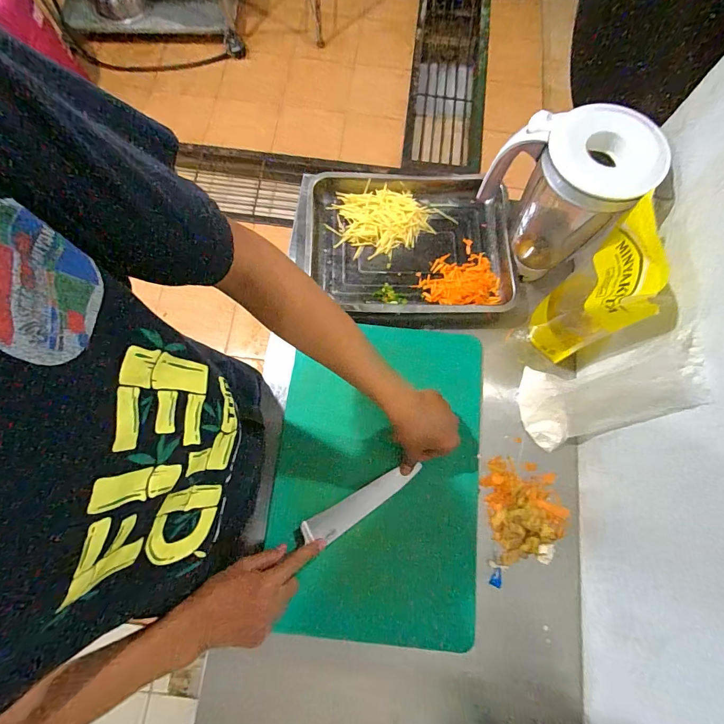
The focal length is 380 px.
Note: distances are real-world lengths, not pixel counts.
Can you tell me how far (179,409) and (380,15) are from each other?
2127 mm

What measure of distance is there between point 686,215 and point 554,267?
0.189 meters

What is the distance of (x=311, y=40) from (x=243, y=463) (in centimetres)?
191.7

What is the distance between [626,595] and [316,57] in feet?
6.915

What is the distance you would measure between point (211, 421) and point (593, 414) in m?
0.479

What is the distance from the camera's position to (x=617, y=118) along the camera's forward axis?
1.443ft

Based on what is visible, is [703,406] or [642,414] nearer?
[703,406]

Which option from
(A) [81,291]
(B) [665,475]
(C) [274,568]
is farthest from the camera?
(C) [274,568]

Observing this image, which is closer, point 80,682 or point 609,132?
point 80,682

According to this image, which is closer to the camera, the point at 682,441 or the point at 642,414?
the point at 682,441

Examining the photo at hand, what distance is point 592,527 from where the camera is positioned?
1.690ft

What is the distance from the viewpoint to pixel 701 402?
14.69 inches

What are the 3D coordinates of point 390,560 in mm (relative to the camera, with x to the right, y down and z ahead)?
(41, 279, 535)

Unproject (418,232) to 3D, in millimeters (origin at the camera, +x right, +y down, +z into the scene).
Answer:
(99, -227, 676)

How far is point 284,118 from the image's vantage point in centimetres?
174.5

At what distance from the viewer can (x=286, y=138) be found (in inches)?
69.99

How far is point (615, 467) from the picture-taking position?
490mm

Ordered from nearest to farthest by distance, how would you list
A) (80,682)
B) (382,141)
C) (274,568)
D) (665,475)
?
1. (80,682)
2. (665,475)
3. (274,568)
4. (382,141)

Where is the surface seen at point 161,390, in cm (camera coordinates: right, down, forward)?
(-15.3, 2.2, 29.5)

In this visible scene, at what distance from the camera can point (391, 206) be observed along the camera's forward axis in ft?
2.198

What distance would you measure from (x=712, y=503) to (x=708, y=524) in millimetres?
20

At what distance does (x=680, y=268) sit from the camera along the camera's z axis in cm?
42.1

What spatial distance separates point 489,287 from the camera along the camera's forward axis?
63.5 centimetres
